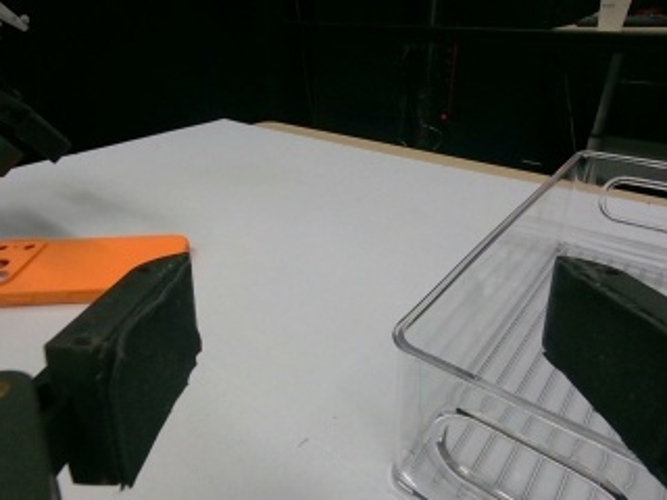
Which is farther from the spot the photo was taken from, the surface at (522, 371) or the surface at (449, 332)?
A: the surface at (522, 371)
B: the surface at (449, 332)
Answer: A
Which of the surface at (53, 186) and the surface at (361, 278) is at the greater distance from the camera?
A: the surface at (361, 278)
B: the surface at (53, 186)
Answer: B
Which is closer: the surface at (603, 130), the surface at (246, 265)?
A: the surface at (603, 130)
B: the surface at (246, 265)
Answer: B
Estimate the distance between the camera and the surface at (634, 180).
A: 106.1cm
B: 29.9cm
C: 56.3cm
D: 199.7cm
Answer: B
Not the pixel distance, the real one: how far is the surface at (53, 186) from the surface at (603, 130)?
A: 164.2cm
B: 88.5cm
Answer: A
